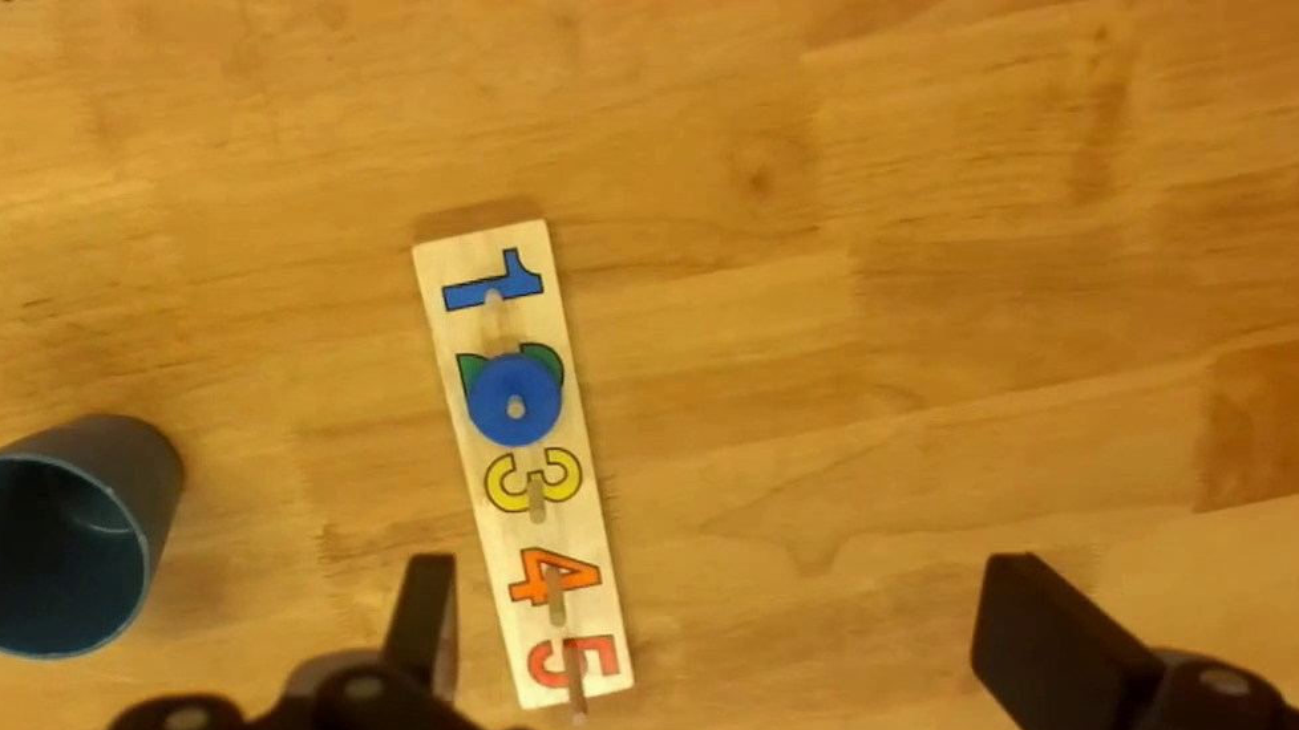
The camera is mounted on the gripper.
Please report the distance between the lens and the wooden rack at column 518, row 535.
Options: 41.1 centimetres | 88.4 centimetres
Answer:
41.1 centimetres
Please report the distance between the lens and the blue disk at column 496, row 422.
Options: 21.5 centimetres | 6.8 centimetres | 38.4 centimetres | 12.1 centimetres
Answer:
38.4 centimetres
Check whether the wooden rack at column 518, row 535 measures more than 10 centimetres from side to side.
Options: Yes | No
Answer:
No
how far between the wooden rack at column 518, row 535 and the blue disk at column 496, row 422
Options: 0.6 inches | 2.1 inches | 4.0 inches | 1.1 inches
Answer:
2.1 inches
